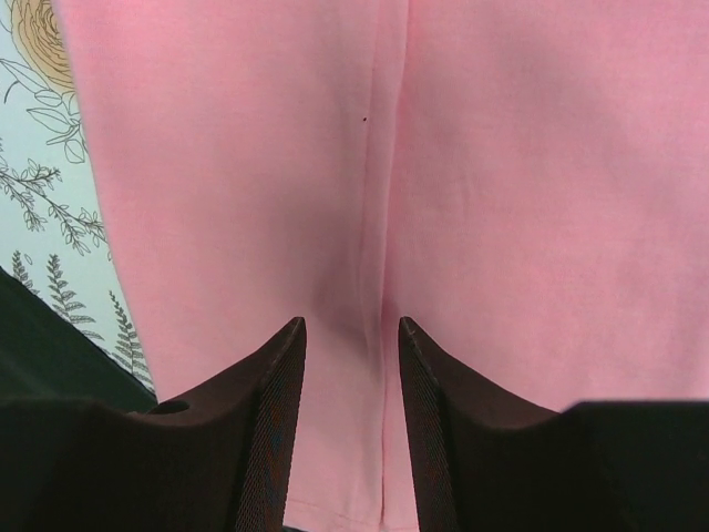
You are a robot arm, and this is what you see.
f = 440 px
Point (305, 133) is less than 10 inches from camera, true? Yes.
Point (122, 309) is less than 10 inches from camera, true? Yes.
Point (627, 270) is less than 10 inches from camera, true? Yes.
